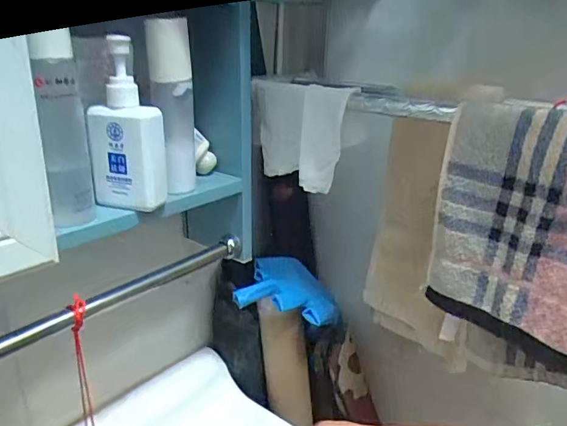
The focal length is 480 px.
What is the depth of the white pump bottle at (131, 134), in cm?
43.1
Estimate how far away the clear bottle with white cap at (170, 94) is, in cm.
47.3
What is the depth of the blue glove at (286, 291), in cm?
67.5
